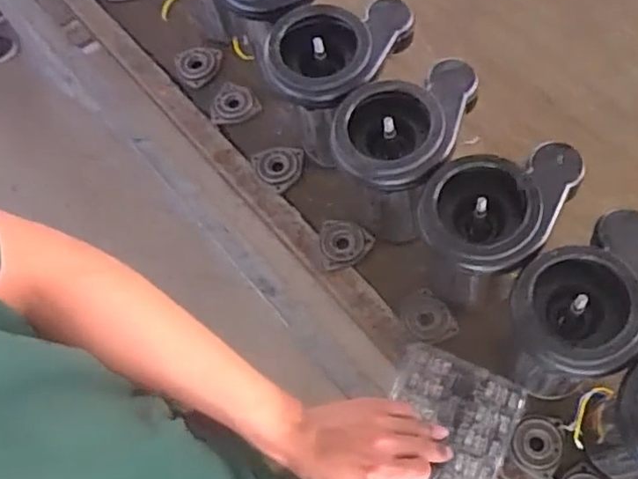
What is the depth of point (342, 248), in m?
0.760
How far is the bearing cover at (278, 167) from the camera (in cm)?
81.6
